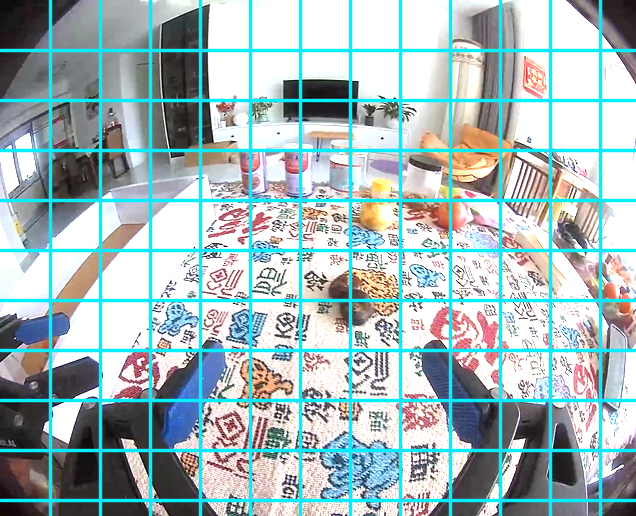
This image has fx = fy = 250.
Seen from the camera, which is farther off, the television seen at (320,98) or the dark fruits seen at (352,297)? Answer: the television
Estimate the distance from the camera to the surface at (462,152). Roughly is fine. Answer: 1762 mm
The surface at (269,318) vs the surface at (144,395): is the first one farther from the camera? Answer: yes
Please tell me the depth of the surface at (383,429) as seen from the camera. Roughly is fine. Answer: 192 mm
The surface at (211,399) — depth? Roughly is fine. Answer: 208 mm
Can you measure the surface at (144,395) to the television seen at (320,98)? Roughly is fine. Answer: 3009 mm
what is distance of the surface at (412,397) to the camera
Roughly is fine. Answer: 215 mm
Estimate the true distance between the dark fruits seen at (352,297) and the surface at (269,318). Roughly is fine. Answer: 103 mm
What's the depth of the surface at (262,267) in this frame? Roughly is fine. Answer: 363 mm
